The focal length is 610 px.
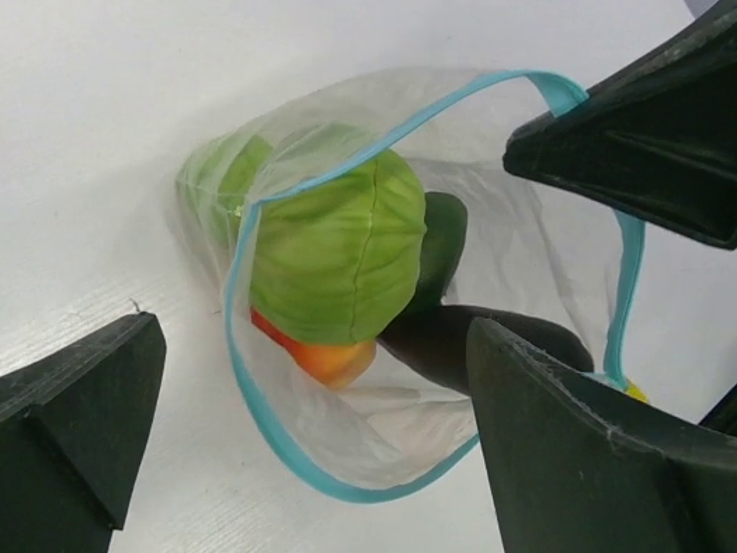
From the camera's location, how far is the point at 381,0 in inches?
20.09

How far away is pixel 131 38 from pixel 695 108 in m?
0.378

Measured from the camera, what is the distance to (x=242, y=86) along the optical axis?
17.67 inches

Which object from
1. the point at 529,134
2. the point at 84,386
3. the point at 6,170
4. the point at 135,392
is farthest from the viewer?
the point at 6,170

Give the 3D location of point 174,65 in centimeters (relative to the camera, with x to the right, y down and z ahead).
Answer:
(-14.2, -15.4, 43.2)

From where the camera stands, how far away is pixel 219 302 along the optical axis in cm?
41.4

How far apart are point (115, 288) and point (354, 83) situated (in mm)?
241

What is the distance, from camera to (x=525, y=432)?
10.4cm

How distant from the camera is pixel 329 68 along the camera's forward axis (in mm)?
480

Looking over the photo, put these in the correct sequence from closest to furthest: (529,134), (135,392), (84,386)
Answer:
(84,386) < (135,392) < (529,134)

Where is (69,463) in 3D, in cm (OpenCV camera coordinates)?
(-4.9, 3.0, 9.6)

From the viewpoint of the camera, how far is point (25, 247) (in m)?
0.374

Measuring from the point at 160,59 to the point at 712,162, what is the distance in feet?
1.211

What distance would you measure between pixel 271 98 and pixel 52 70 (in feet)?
0.505

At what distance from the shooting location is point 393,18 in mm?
512

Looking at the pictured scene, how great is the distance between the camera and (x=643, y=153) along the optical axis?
0.663 ft

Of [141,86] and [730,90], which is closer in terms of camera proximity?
[730,90]

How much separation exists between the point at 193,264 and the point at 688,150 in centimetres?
31.1

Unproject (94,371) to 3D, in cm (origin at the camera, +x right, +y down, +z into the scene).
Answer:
(-4.9, 1.7, 10.5)

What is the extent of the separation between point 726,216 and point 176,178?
33.4 cm

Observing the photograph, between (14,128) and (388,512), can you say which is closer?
(14,128)

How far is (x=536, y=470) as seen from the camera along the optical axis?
9.8 cm

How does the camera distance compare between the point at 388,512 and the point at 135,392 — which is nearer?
the point at 135,392
